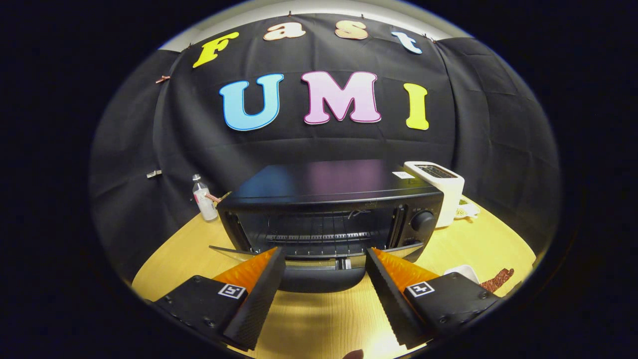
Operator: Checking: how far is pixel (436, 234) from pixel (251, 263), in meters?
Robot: about 0.423 meters
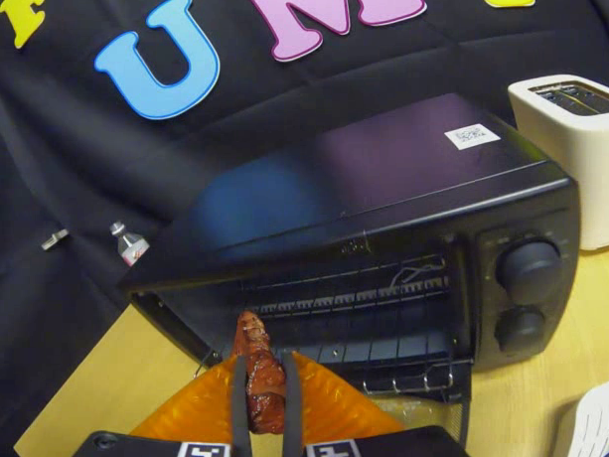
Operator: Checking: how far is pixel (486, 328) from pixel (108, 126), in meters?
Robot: about 0.916 meters
